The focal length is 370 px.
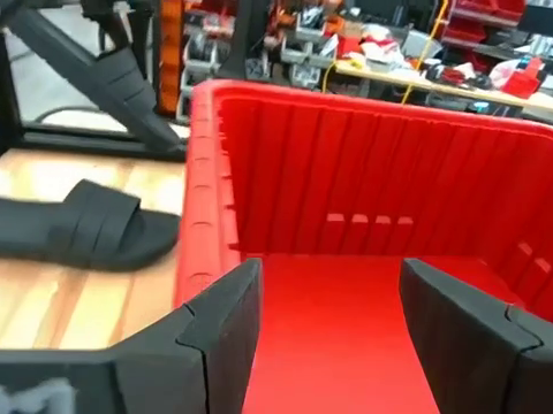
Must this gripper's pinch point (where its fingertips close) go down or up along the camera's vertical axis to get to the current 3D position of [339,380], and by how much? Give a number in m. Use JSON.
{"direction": "down", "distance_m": 0.140}

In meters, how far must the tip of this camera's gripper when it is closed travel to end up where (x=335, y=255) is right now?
0.395

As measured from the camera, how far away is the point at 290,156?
41.1 cm

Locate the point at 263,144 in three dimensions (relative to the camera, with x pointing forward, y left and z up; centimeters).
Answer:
(39.7, 1.4, 6.7)

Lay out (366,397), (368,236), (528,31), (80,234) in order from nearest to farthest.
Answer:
(366,397), (80,234), (368,236), (528,31)

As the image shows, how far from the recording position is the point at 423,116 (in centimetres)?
41.8

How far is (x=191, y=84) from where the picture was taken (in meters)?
2.298

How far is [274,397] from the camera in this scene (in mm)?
314

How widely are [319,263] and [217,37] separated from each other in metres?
2.032

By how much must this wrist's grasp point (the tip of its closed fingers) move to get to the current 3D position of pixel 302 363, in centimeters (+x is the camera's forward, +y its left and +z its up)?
(23.6, -0.9, -12.8)

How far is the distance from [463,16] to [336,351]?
17.375ft

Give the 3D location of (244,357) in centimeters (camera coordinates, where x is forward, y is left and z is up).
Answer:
(8.4, 0.7, -3.4)

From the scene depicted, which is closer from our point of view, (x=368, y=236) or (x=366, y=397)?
(x=366, y=397)

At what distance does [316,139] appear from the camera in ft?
1.329

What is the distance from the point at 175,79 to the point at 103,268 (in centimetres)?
232.8

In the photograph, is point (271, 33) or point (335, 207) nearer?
point (335, 207)

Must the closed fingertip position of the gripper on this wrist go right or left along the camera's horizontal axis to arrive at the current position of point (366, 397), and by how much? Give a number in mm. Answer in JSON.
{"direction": "right", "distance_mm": 65}

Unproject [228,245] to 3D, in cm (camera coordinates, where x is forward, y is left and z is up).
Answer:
(17.1, 2.2, -1.8)

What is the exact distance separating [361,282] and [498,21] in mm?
5199

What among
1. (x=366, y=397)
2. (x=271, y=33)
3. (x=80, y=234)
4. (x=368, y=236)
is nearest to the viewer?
(x=366, y=397)

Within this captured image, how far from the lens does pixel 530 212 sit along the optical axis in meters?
0.470

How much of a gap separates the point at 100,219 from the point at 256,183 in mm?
173

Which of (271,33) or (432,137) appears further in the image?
(271,33)

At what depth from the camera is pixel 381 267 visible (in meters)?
0.490

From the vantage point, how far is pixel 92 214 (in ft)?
1.353

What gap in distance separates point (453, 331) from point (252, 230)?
383 millimetres

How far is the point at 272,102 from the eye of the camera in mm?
377
